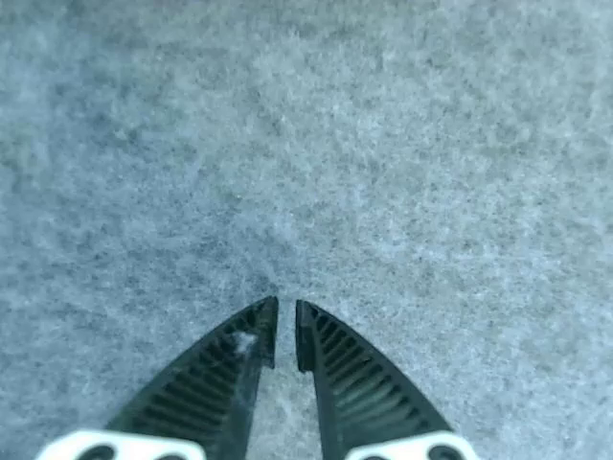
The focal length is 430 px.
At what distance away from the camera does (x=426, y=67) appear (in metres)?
0.147

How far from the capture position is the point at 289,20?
14.4 centimetres

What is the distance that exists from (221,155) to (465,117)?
82 millimetres

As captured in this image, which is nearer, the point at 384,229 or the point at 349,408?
the point at 349,408

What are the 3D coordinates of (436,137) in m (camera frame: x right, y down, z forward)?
(0.039, -0.031, 0.145)

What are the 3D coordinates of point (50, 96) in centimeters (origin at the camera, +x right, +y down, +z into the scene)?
(-8.3, -4.2, 13.4)

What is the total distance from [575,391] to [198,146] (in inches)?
5.68

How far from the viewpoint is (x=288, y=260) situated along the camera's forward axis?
0.443 feet

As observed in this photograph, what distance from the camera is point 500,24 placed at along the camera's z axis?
152 millimetres

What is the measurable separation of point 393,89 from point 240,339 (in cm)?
9.5

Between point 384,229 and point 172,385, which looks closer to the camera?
point 172,385

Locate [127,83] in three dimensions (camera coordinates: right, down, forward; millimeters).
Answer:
(-60, -46, 137)

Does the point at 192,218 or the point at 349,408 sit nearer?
the point at 349,408

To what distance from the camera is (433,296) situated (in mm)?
139

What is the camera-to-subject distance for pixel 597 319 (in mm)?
144

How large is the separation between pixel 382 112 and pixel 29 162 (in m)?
0.111

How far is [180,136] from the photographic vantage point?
0.136 m

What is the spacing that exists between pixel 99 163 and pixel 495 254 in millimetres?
129

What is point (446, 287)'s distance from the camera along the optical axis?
0.140 meters

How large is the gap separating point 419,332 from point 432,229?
0.109 feet

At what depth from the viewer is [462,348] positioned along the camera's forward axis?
13.8 centimetres
